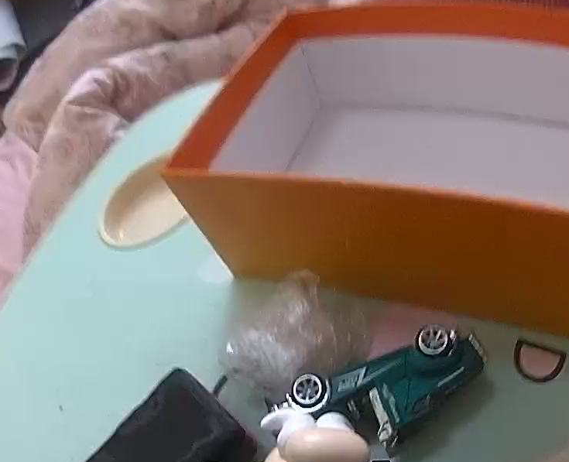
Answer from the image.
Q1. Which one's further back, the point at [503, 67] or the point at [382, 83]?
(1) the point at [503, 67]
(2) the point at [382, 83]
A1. (2) the point at [382, 83]

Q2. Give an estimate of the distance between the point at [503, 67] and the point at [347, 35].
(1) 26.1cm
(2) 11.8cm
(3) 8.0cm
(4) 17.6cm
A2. (3) 8.0cm

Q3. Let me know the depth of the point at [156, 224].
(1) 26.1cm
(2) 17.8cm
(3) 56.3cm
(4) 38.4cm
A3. (1) 26.1cm

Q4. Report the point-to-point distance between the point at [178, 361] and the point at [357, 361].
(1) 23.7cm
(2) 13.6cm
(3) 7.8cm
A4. (3) 7.8cm

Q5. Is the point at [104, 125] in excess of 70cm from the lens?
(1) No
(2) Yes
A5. (1) No

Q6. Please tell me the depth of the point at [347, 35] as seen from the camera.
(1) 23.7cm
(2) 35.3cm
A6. (1) 23.7cm

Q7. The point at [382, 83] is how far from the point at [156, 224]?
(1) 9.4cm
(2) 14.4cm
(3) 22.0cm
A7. (2) 14.4cm

